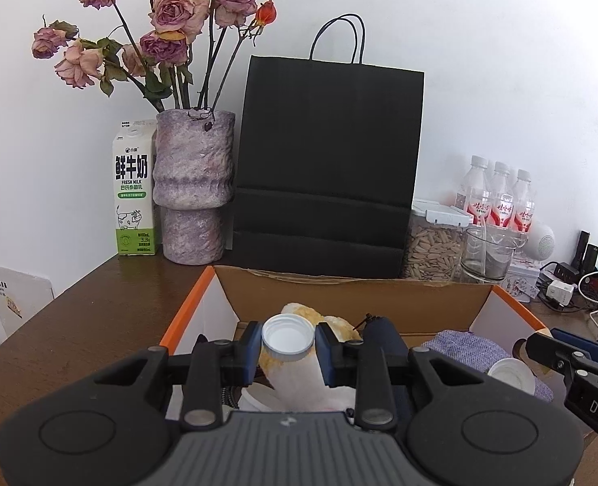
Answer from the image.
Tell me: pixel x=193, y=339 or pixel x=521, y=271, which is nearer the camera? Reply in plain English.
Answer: It looks like pixel x=193, y=339 is nearer.
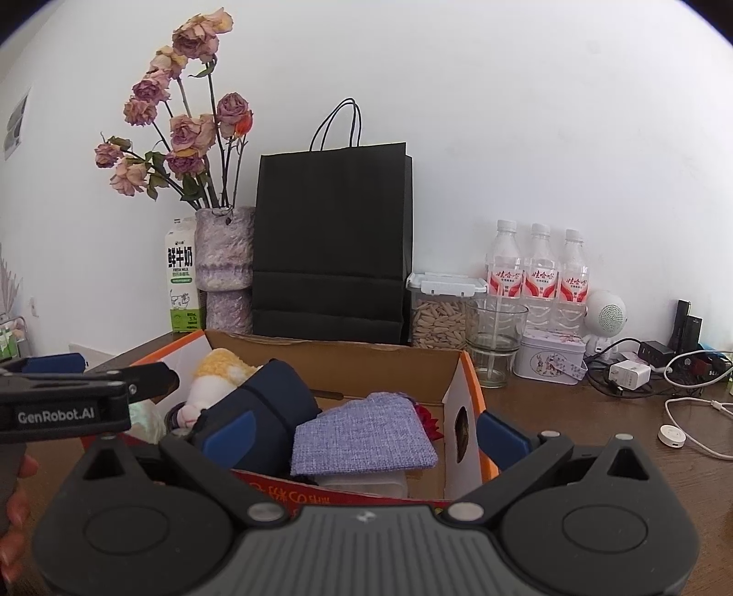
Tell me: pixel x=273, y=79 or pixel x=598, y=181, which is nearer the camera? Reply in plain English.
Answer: It looks like pixel x=598, y=181 is nearer.
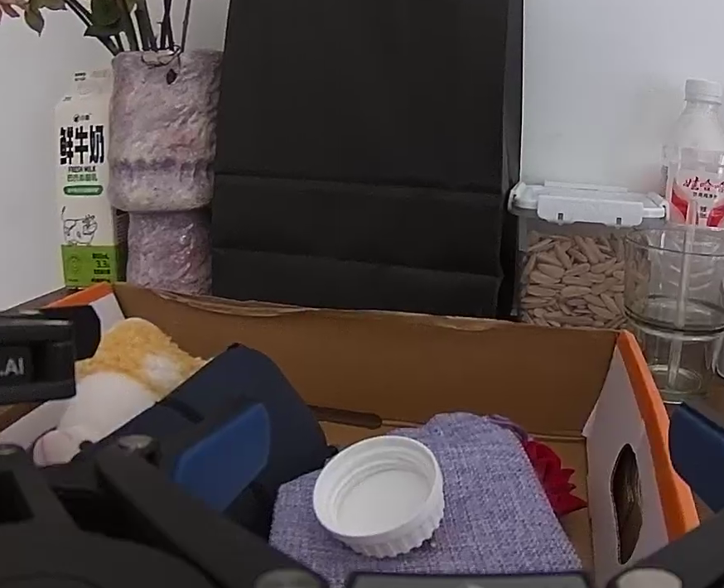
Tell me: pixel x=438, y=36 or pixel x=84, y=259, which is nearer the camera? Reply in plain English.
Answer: It looks like pixel x=438, y=36 is nearer.
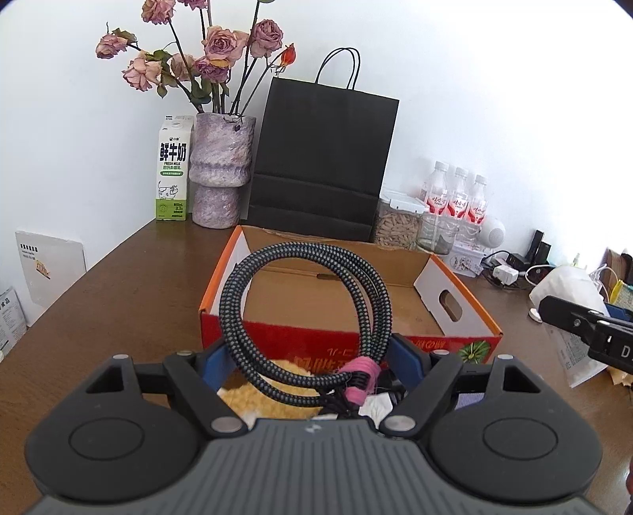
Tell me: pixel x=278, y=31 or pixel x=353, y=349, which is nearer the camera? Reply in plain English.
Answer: It looks like pixel x=353, y=349 is nearer.
